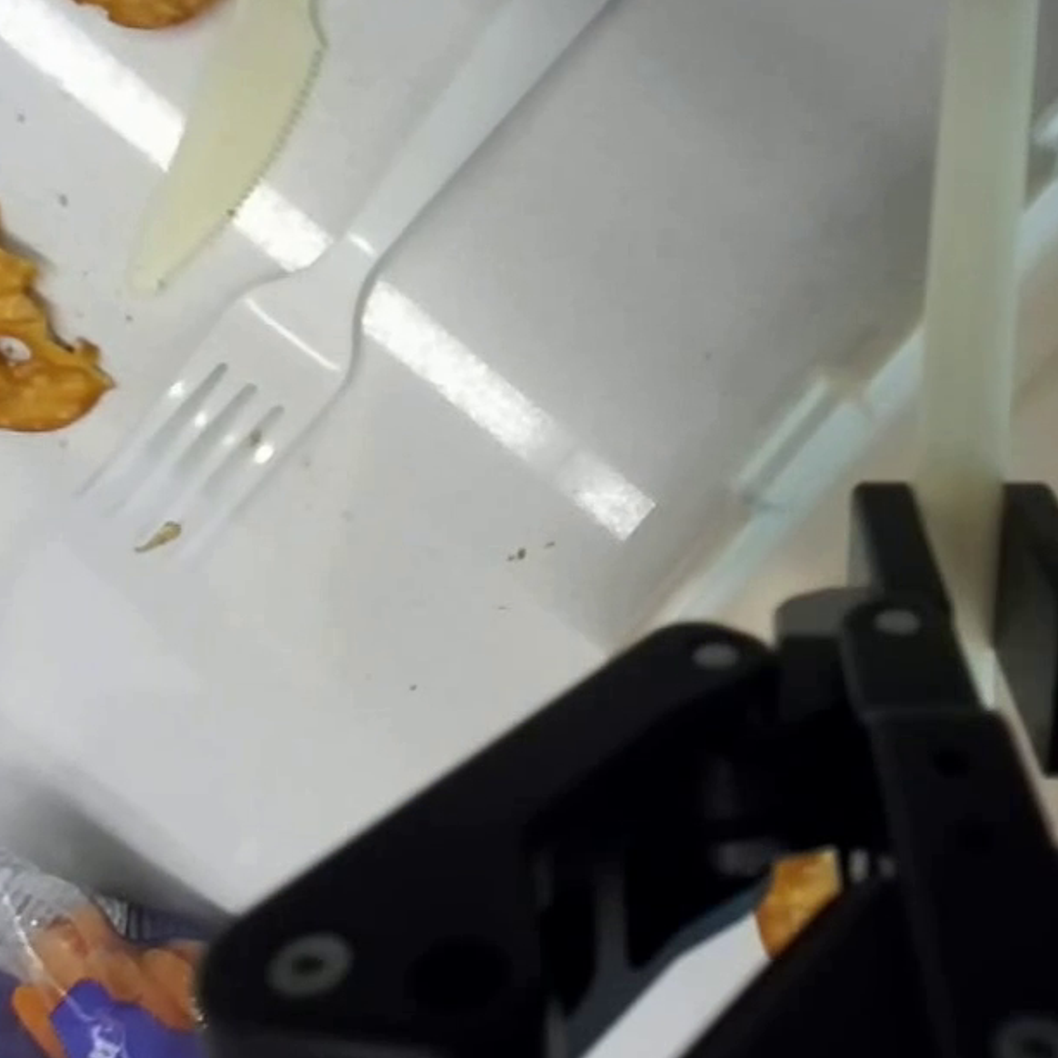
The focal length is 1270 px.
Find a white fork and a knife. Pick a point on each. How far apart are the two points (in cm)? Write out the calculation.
White fork: at (430, 156), depth ≈ 24.8 cm
Knife: at (240, 113), depth ≈ 24.3 cm
Offset across the image ≈ 3.6 cm
Depth offset = 24.8 - 24.3 = 0.5 cm
Distance = √(offset across the image² + depth offset²) = √(3.6² + 0.5²) = 3.6 cm
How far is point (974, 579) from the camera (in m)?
0.168
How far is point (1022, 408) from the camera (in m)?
0.267
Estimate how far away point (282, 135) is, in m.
0.245
